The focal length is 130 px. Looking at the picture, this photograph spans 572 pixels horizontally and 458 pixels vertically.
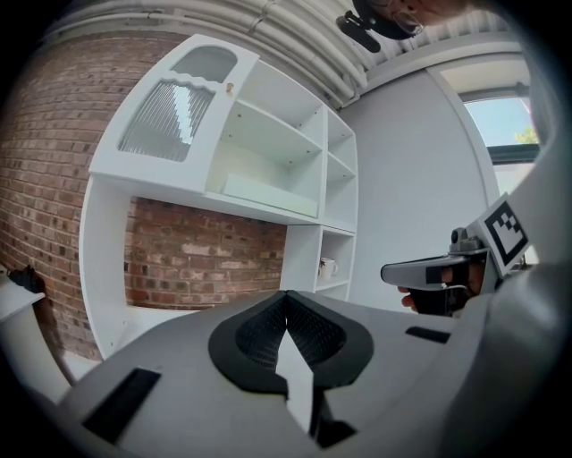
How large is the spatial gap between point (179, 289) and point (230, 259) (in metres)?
0.276

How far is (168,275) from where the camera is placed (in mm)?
457

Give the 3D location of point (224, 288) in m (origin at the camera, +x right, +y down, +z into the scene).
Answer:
(-0.302, 0.302, 0.601)

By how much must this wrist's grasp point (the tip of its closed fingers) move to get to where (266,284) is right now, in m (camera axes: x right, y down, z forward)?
(-0.118, 0.271, 0.623)

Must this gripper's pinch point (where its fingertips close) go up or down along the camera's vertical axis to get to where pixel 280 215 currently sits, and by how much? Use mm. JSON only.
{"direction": "up", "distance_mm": 92}

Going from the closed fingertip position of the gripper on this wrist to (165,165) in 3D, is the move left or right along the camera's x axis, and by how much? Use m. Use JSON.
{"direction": "left", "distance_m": 0.269}

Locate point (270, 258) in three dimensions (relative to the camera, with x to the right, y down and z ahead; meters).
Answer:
(-0.088, 0.173, 0.744)

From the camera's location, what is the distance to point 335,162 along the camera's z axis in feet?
1.971

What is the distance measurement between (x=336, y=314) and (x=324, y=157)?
1.977 feet

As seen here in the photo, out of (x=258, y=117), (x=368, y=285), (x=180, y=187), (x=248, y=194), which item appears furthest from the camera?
(x=368, y=285)

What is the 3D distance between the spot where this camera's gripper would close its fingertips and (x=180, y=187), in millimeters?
304

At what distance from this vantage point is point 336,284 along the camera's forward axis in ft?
1.909

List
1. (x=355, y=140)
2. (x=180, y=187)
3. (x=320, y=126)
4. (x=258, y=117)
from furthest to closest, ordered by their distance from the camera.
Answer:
(x=355, y=140), (x=320, y=126), (x=258, y=117), (x=180, y=187)

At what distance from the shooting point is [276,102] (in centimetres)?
57.4

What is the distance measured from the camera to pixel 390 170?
33.65 inches

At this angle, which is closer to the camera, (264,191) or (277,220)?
(264,191)

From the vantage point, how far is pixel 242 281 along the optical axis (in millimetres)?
654

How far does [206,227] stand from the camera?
55.6 centimetres

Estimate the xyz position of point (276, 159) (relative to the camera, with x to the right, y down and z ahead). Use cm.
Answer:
(-4.8, -34.7, 64.9)

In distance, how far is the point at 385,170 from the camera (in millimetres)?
881

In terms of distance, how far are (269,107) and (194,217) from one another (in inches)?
27.83

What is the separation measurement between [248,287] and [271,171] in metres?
0.622

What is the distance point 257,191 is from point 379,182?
40.33 inches

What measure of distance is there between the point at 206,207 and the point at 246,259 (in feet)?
1.088

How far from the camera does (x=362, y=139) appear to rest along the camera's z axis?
41.11 inches

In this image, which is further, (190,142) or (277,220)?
(277,220)

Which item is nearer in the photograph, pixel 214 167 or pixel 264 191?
pixel 264 191
